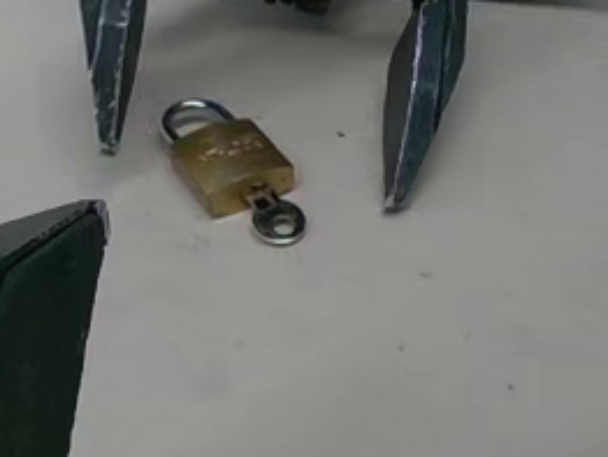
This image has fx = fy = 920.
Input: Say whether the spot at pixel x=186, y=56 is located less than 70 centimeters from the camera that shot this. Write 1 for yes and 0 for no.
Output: 1
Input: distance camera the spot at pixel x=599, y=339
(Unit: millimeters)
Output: around 191 millimeters
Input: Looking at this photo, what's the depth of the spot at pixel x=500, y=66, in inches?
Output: around 10.4 inches
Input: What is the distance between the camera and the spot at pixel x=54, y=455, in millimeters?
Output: around 88 millimeters
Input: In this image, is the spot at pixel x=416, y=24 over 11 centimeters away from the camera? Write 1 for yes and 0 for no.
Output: 1
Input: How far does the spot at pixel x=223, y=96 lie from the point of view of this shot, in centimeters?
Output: around 25.3 centimeters
